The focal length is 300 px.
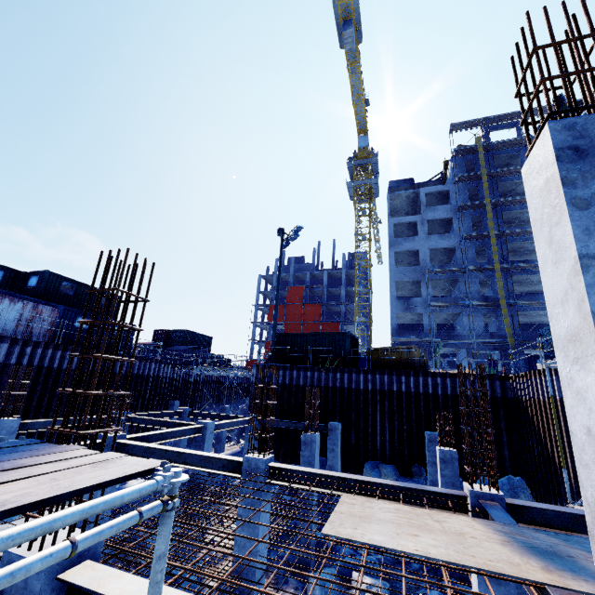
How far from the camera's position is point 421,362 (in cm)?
1964

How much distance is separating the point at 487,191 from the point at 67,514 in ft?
136

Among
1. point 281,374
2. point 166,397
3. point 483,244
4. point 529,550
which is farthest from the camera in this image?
point 483,244

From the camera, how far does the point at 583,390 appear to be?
7.11 feet

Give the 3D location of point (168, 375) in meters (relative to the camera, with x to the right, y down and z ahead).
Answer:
(-12.96, 7.82, 29.95)

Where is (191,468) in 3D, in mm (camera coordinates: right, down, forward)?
(-2830, 4536, 7910)

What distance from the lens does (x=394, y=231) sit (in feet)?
135

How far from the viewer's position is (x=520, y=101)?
126 inches

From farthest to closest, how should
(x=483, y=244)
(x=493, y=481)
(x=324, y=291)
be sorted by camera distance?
1. (x=324, y=291)
2. (x=483, y=244)
3. (x=493, y=481)

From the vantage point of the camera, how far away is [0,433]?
33.8 ft

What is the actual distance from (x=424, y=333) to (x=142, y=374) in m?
28.2

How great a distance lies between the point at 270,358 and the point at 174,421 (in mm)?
8980

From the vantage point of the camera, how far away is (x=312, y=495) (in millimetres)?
10852

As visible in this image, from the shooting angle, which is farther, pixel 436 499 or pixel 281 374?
pixel 281 374

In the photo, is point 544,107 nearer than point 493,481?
No

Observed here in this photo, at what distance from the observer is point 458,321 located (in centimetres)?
3681

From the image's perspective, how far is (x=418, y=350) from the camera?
64.5 ft

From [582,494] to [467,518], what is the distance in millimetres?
3307

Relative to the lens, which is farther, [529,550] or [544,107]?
[544,107]

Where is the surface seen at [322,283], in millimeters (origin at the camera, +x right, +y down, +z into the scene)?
(5781, -3382, 69812)

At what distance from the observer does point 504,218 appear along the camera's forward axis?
36.9 m

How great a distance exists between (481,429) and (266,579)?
9469 millimetres

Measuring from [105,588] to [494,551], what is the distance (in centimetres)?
437
